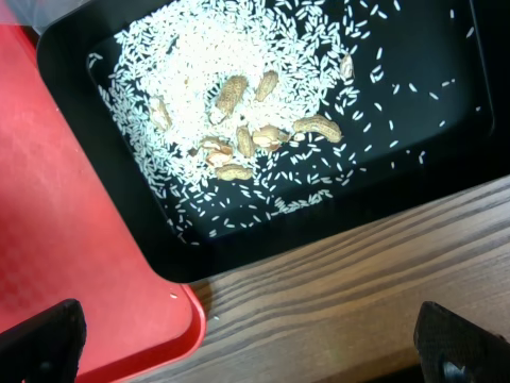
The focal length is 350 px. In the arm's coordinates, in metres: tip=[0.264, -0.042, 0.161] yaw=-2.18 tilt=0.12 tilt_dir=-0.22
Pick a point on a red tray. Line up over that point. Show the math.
Red tray: pixel (24, 245)
Spot straight below the gripper: (261, 166)
Error right in the picture ~ -0.202 m
Error up in the picture ~ -0.074 m
Picture right, in the arm's axes = (cos(yaw), sin(yaw)) = (cos(-2.18), sin(-2.18)) = (-0.572, -0.820)
Picture up, in the arm's axes = (-sin(yaw), cos(yaw)) = (0.820, -0.572)
Move = error right * picture right + error up * picture up = -0.202 * (-0.572, -0.820) + (-0.074) * (0.820, -0.572) = (0.055, 0.208) m
Target = tip + move = (0.264, -0.042) + (0.055, 0.208) = (0.319, 0.166) m
Distance to move = sqrt(0.055**2 + 0.208**2) = 0.215 m
Lined up before the move (within 0.02 m)? 0.215 >= 0.02, so no
